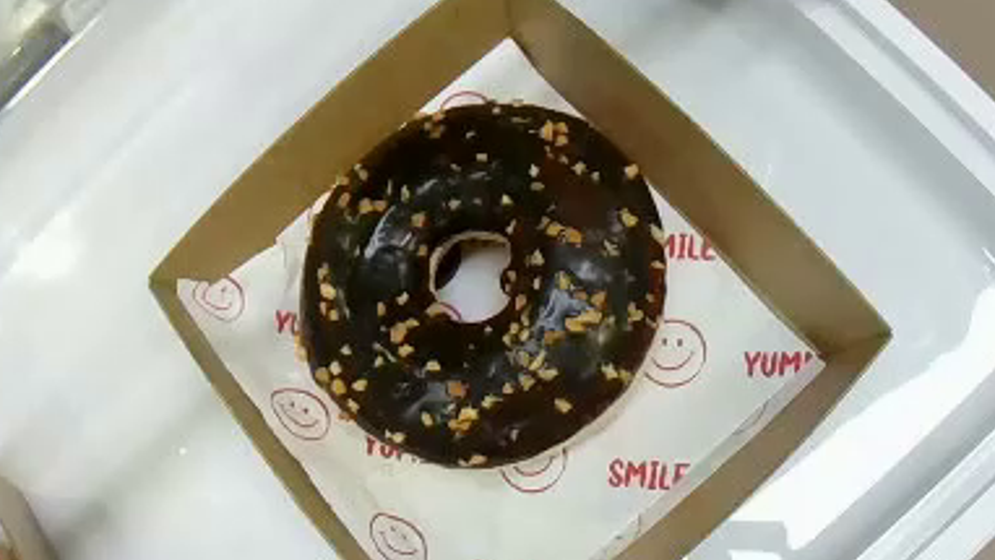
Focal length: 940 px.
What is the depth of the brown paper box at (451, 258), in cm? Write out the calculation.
Actual size ≈ 14.8 cm
Edges: (315, 104), (699, 540)
Size in the image = √((699 − 315)² + (540 − 104)²) = 581 px
Depth = focal length × actual size ÷ size in the image = 940 × 14.8 ÷ 581 = 23.9 cm
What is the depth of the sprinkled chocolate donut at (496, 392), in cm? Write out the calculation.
Actual size ≈ 8.8 cm
Edges: (303, 285), (665, 285)
Size in the image = 665 − 303 = 362 px
Depth = focal length × actual size ÷ size in the image = 940 × 8.8 ÷ 362 = 22.9 cm
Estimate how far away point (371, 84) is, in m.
0.238
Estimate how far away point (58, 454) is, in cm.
25.9
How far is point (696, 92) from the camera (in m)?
0.239
